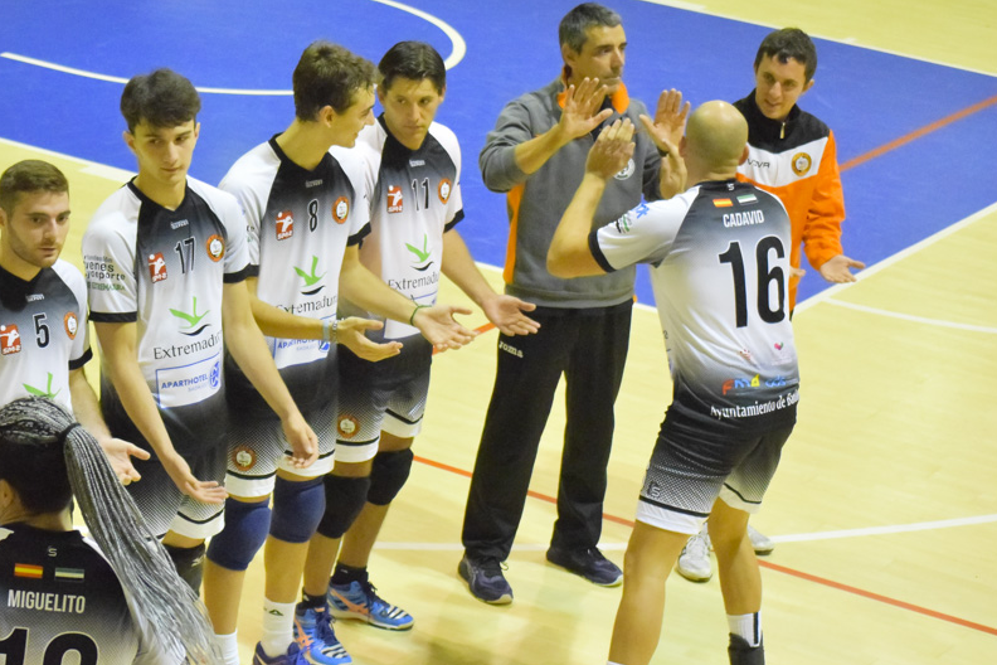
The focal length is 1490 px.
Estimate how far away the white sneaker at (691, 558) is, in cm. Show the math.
Opposite edges: (702, 528), (702, 582)
True span parallel to the image plane ~ 24.1 cm
Span in the image = 582 - 528 = 54 px
Distance from the camera = focal length * true span / span in the image = 1490 * 24.1 / 54 = 665.0 cm
